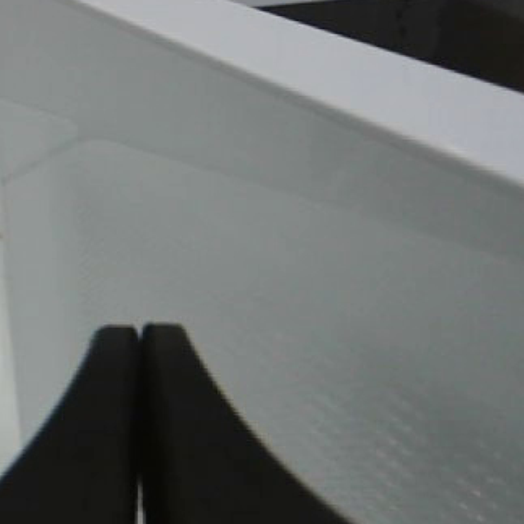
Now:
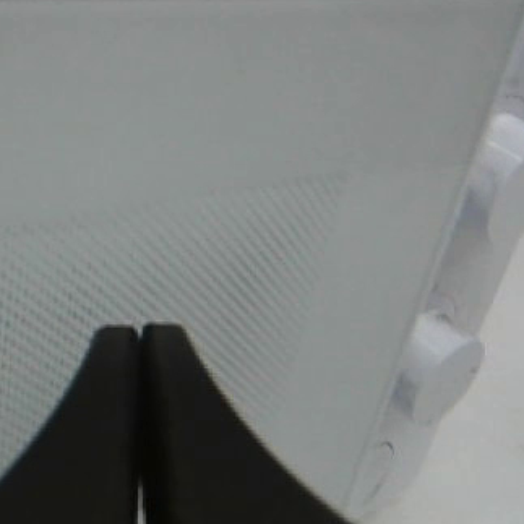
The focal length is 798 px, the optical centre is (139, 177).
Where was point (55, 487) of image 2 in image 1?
on the gripper
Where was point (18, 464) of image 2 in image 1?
on the gripper
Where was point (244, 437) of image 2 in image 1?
on the gripper
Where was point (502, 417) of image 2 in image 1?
out of view
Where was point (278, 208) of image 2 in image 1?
out of view
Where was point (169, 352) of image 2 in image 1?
on the gripper
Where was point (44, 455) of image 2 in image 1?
on the gripper
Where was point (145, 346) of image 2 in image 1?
on the gripper
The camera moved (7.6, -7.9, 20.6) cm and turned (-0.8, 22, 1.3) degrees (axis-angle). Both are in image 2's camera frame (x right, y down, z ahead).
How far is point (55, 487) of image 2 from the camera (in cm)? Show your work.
Same point in image 1: it moves with the camera, so can't triangulate
Depth ≈ 7.6 cm
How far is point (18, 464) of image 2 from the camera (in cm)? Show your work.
Same point in image 1: it moves with the camera, so can't triangulate
Depth ≈ 8.0 cm
